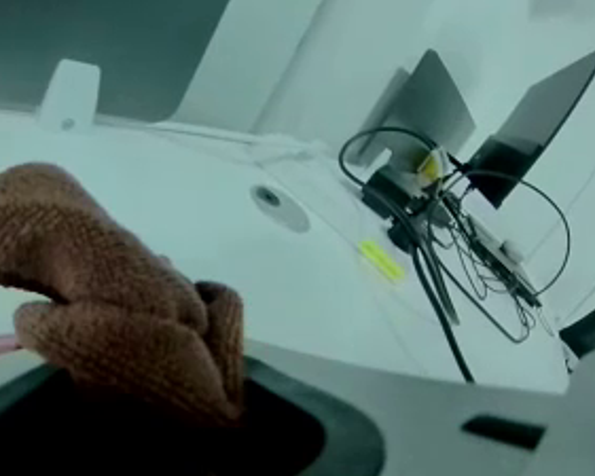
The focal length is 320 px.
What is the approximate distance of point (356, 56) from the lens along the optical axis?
62.7cm

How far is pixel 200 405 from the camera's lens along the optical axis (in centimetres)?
7.0

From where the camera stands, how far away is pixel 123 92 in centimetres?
21.0

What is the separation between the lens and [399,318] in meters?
0.307

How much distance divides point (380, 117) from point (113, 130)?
0.513 m

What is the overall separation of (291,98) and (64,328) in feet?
2.424

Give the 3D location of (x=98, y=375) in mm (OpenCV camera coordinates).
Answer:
(-39, 31, 57)

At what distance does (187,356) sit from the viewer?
0.070m

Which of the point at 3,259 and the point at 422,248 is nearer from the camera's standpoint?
the point at 3,259

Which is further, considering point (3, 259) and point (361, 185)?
point (361, 185)

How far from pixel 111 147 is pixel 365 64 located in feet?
1.871

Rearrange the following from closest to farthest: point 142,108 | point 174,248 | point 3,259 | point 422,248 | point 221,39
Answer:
point 3,259 < point 174,248 < point 142,108 < point 422,248 < point 221,39

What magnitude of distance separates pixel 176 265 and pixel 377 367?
0.508ft

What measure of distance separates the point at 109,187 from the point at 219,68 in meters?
0.491

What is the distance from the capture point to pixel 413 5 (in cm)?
55.5

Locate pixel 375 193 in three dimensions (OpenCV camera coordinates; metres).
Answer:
(0.085, -0.046, 0.365)

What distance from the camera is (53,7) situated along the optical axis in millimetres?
126

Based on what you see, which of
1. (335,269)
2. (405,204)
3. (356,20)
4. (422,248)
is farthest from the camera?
(356,20)

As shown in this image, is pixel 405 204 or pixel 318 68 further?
pixel 318 68

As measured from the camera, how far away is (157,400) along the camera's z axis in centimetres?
6.5

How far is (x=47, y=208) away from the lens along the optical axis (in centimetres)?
5.6

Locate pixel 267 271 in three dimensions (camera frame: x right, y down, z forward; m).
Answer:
(-0.020, 0.024, 0.231)

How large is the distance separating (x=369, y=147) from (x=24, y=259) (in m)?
0.638
